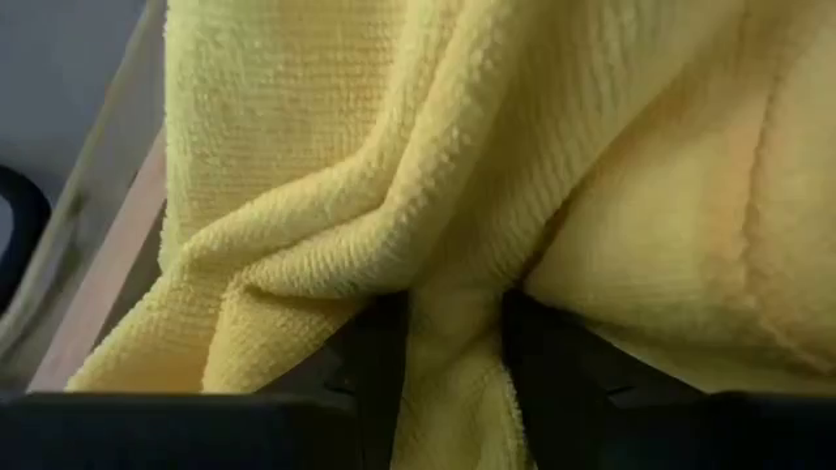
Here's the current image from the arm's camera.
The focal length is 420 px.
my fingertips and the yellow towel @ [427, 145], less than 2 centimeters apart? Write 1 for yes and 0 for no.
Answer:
0
